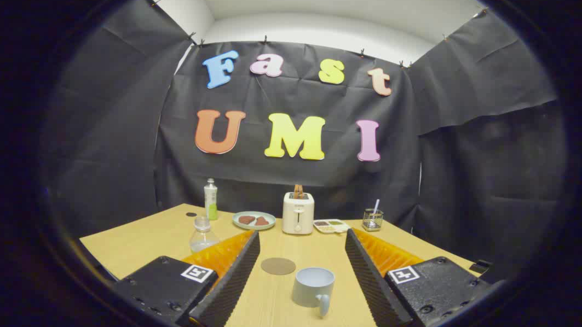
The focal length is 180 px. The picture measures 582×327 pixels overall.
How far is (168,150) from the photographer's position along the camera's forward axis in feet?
2.983

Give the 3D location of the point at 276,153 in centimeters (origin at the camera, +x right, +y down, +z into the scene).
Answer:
(-8.5, -6.2, 100.7)

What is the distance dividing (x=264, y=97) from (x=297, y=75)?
11.59 inches

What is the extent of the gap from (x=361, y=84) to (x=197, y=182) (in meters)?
1.317

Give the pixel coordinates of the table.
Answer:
(132, 241)

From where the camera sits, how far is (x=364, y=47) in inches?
43.42

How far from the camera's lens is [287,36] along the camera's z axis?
1081mm

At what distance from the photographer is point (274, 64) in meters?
1.051

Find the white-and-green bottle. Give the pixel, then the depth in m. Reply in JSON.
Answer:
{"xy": [210, 198], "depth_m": 0.727}

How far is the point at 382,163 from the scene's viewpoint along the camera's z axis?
1020 mm

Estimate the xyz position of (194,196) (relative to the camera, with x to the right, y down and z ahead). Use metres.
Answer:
(-0.594, 0.233, 0.941)

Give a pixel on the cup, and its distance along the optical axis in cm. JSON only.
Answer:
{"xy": [313, 287], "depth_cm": 22.3}

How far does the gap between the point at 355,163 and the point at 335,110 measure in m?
0.410

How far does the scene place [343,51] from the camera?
1091 mm

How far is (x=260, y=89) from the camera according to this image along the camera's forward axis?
3.411 ft

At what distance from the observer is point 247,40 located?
1055 mm

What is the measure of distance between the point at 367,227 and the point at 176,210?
960 mm

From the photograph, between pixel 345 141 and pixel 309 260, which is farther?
pixel 345 141

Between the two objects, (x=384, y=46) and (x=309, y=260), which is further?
(x=384, y=46)

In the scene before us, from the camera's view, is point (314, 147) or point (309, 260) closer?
point (309, 260)
